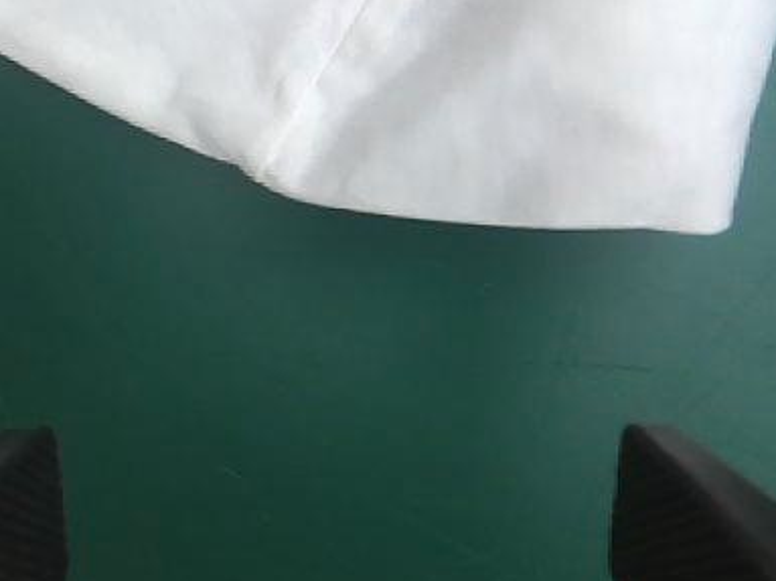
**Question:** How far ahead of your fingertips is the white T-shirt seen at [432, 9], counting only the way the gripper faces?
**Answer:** About 4.4 in.

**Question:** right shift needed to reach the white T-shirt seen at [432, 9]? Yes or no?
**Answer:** yes

